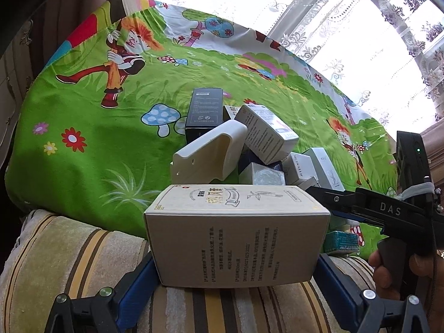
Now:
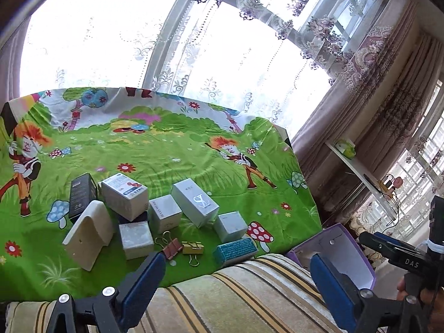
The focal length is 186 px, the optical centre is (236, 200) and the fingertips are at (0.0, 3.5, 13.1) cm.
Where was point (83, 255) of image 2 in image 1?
[187, 181]
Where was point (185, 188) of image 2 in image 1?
[320, 157]
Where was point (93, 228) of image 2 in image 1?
[223, 152]
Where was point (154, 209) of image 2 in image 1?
[294, 163]
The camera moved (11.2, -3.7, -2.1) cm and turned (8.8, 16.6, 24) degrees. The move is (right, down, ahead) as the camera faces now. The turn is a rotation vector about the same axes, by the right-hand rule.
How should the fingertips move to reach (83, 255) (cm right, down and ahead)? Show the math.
Same point in image 1: (187, 181)
Lens distortion: too large to triangulate
Depth by eye ≈ 17.0 cm
Right of the camera ≈ -19.7 cm
Down from the camera ≈ 7.1 cm
Offset = (right, down, depth) - fingertips = (-19.7, 7.1, 17.0) - (0.0, 3.5, 13.1) = (-19.7, 3.6, 3.9) cm
Would closing now pinch that exact spot? no
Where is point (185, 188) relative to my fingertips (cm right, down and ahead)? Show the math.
Same point in image 1: (320, 157)
Lens distortion: too large to triangulate
Depth by eye ≈ 32.0 cm
Right of the camera ≈ -9.2 cm
Down from the camera ≈ -2.1 cm
Offset = (right, down, depth) - fingertips = (-9.2, -2.1, 32.0) - (0.0, 3.5, 13.1) = (-9.2, -5.6, 18.9) cm
Would closing now pinch that exact spot? no
